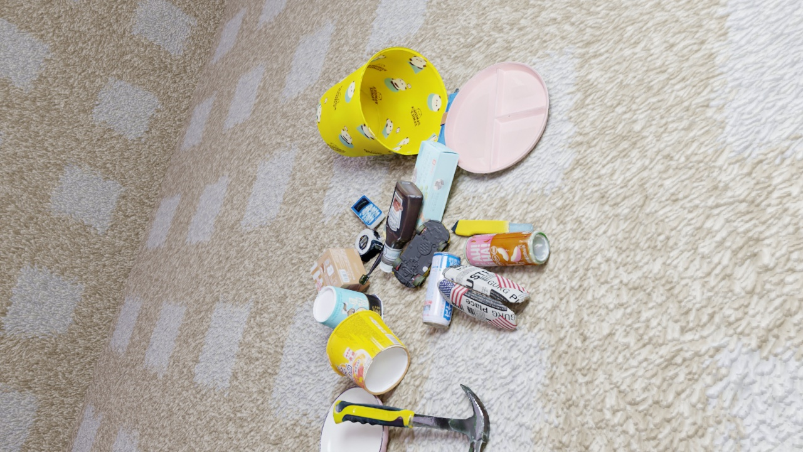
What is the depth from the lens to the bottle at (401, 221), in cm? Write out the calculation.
Edge pixels: (412, 182), (387, 272)
Physical span across the line of sight ≈ 19.1 cm
Span in the image = √((412 − 387)² + (272 − 182)²) = 93 px
Focal length ≈ 580 px
Distance from the camera = focal length × physical span ÷ span in the image = 580 × 19.1 ÷ 93 = 119.1 cm
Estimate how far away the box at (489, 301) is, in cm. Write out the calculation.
Edge pixels: (442, 271), (522, 306)
Physical span across the line of sight ≈ 14.8 cm
Span in the image = √((522 − 442)² + (306 − 271)²) = 87 px
Distance from the camera = focal length × physical span ÷ span in the image = 580 × 14.8 ÷ 87 = 98.7 cm
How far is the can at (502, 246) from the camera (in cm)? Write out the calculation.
Edge pixels: (465, 252), (549, 247)
Physical span across the line of sight ≈ 14.5 cm
Span in the image = √((549 − 465)² + (252 − 247)²) = 84 px
Distance from the camera = focal length × physical span ÷ span in the image = 580 × 14.5 ÷ 84 = 100.1 cm
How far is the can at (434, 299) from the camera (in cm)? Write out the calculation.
Edge pixels: (447, 252), (435, 326)
Physical span across the line of sight ≈ 14.0 cm
Span in the image = √((447 − 435)² + (326 − 252)²) = 75 px
Distance from the camera = focal length × physical span ÷ span in the image = 580 × 14.0 ÷ 75 = 108.3 cm
